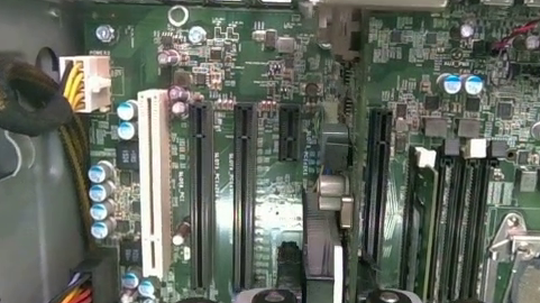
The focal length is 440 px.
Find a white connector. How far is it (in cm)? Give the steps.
Position in the image: (97, 66)
Endpoints: (85, 56), (85, 112)
Size in the image = 112 − 56 = 56 px
Actual size ≈ 2.3 cm
Distance = focal length × actual size ÷ size in the image = 440 × 2.3 ÷ 56 = 18.1 cm
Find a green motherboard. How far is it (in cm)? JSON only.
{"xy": [494, 193], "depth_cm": 20.9}
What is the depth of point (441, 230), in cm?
21.0
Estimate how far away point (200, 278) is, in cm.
21.4
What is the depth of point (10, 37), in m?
0.161
